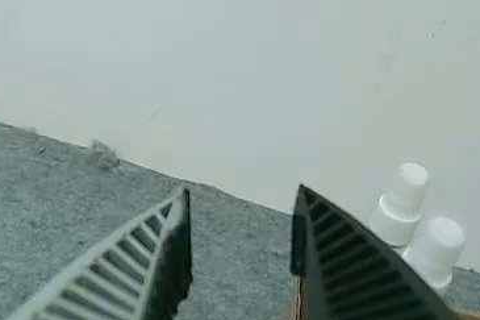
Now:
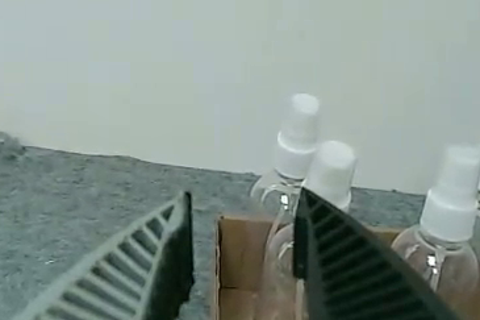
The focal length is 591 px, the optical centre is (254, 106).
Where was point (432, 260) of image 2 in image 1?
out of view
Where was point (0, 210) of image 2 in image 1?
[91, 216]
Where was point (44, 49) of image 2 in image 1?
[155, 72]
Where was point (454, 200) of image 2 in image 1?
out of view
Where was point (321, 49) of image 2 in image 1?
[420, 116]
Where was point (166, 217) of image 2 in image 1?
on the gripper
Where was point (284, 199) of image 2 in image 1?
hidden
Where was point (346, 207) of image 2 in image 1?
[446, 285]
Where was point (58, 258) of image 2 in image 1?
hidden
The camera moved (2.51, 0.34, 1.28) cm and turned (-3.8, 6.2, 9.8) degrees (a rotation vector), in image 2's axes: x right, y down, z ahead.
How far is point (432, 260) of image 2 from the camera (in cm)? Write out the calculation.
In image 1: out of view, so can't triangulate
Depth by eye ≈ 27.9 cm
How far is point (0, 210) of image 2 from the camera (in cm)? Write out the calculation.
In image 1: (91, 216)
Lens distortion: small
With the camera's turn undone = (91, 216) rotated by (3.8, -6.2, -9.8) degrees = (41, 211)
Disparity in x = 41 − 0 = 41 px
Pixels from centre = 41 − 254 = -213 px
Depth = (focal length × move right − pixels from centre × move ahead) / disparity = (591 × 2.51 − (-213) × 1.28) / 41 = (1483.41 − (-272.64)) / 41 = 1756.05 / 41 = 42.8 cm
